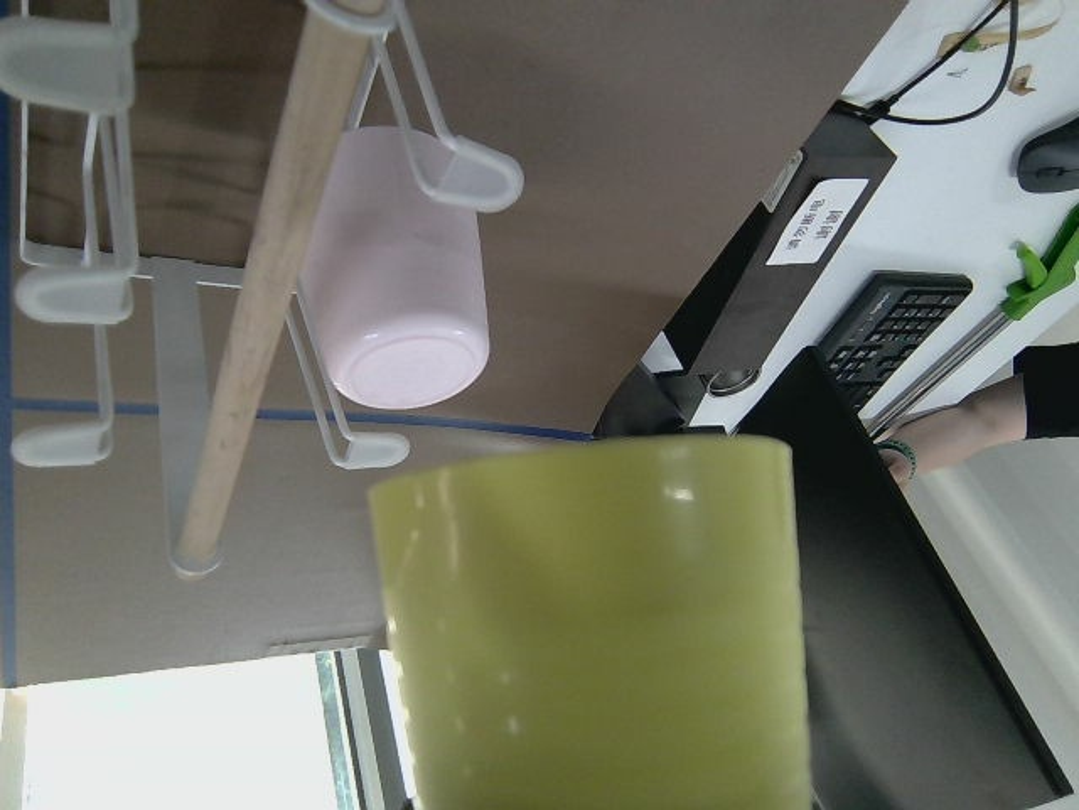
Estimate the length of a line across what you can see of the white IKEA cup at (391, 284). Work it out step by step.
True size ≈ 10.1 cm
Endpoints: (376, 126), (404, 407)
Apparent size = √((404 − 376)² + (407 − 126)²) = 282 px
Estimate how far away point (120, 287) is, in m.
0.212
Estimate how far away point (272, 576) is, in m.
0.675
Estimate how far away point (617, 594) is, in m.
0.109
